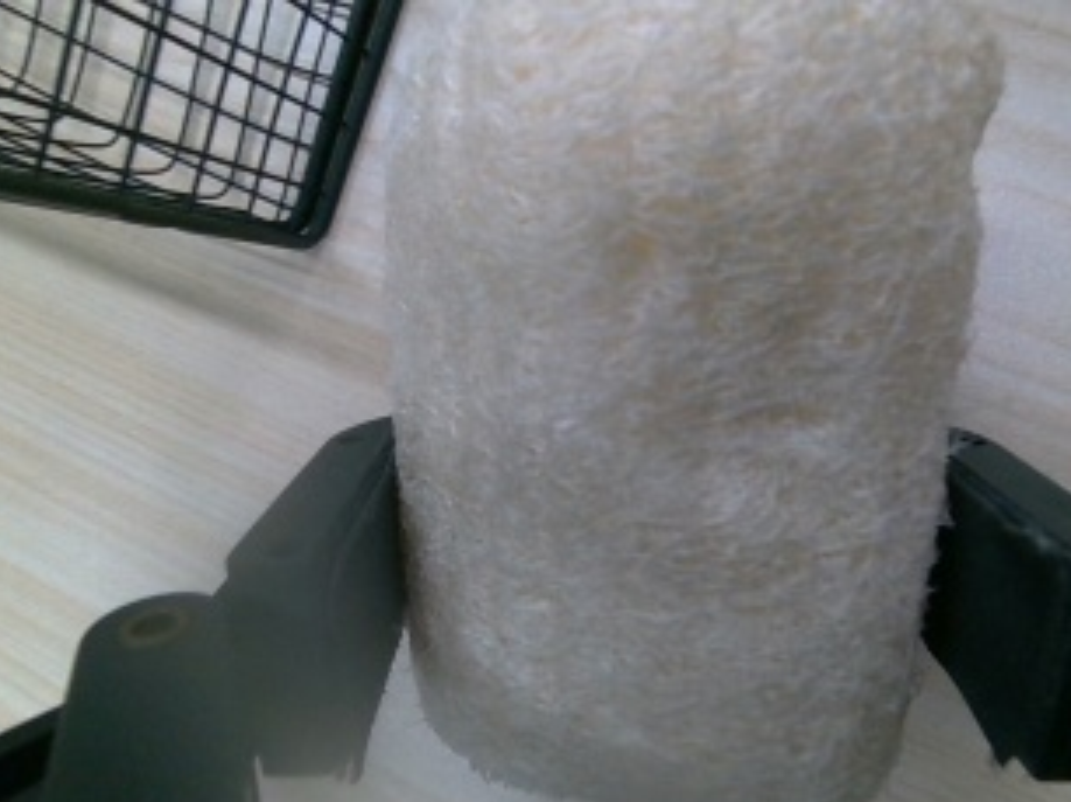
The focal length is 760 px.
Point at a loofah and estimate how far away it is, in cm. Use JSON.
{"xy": [684, 232], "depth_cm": 5.9}
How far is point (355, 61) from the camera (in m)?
0.14
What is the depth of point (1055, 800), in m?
0.12
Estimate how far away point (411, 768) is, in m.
0.15
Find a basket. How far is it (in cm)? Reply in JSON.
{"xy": [155, 113], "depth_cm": 14.8}
